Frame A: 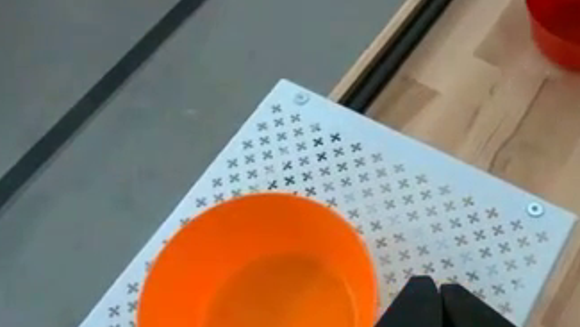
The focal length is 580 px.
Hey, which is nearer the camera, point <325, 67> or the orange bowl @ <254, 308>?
the orange bowl @ <254, 308>

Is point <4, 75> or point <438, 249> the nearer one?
point <438, 249>

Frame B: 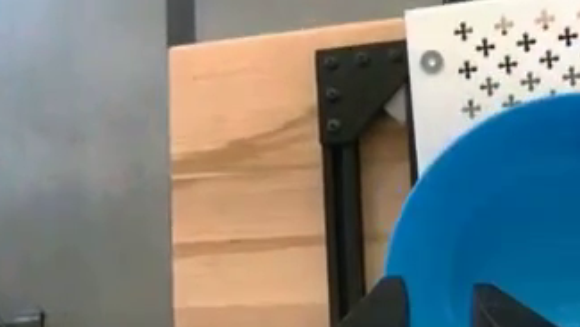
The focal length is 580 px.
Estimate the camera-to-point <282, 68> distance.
approx. 15.8 inches

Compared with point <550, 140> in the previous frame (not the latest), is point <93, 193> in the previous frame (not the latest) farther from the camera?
yes

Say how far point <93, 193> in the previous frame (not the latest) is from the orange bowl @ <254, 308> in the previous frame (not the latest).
approx. 55.1 inches

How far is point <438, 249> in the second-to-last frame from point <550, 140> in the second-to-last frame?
approx. 9.2 inches

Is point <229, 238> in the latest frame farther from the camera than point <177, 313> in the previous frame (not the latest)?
yes

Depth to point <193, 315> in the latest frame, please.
approx. 15.8 inches

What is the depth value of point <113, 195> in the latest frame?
approx. 55.6 inches

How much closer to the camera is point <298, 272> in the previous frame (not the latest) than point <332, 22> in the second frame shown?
37.5 inches

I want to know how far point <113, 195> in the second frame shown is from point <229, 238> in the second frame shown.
approx. 42.4 inches

